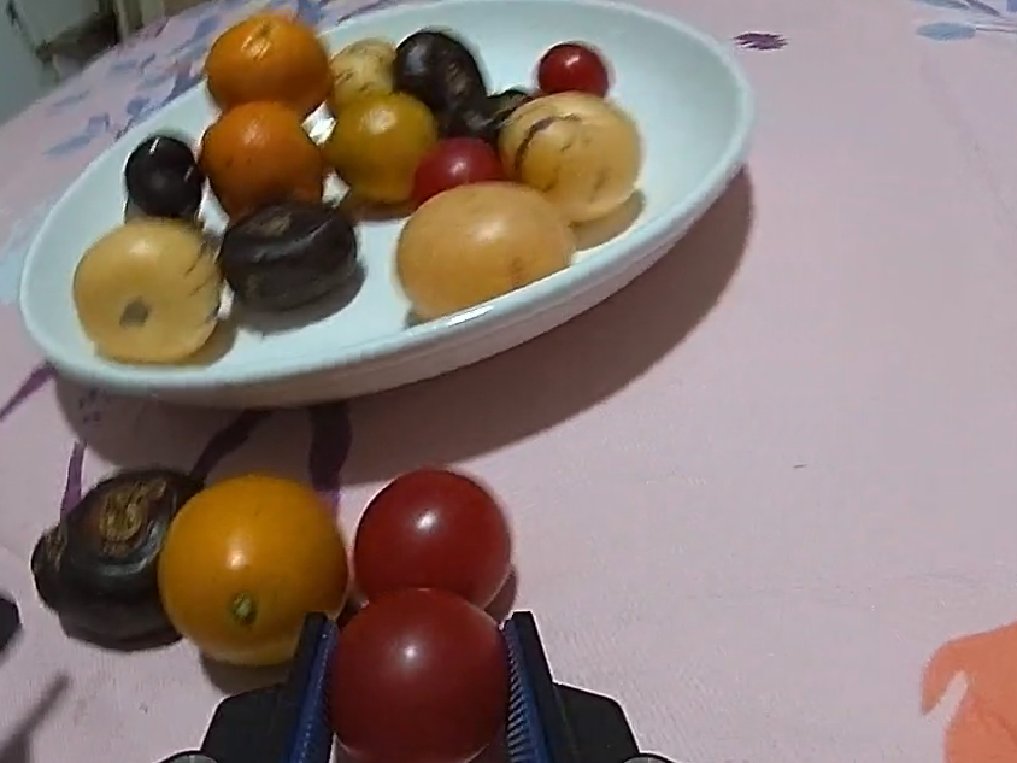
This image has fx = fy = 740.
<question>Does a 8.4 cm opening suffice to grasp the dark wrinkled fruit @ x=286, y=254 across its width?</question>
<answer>yes</answer>
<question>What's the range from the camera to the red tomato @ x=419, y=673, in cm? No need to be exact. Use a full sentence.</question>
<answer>Relative to the camera, the red tomato @ x=419, y=673 sits at a depth of 10 cm.</answer>
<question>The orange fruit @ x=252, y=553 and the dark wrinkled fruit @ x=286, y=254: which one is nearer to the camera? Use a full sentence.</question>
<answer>Out of the orange fruit @ x=252, y=553 and the dark wrinkled fruit @ x=286, y=254, closest to the camera is the orange fruit.</answer>
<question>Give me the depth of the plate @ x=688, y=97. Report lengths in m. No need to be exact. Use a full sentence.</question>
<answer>The plate @ x=688, y=97 appears at a camera distance of 0.22 m.</answer>
